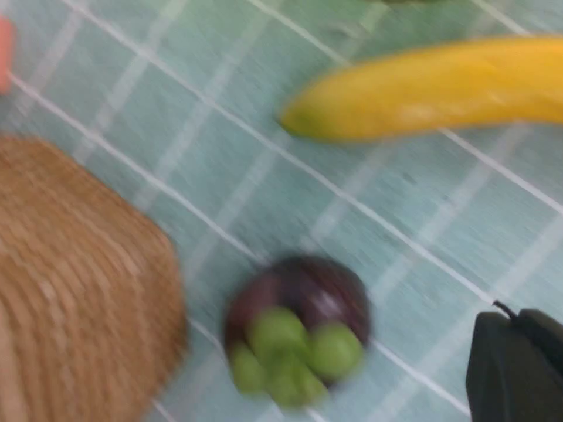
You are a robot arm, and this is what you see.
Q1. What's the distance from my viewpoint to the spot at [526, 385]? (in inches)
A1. 3.4

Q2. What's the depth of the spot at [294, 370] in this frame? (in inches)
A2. 7.8

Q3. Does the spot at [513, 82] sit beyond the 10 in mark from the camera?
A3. no

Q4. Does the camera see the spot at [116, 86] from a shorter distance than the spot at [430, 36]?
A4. no

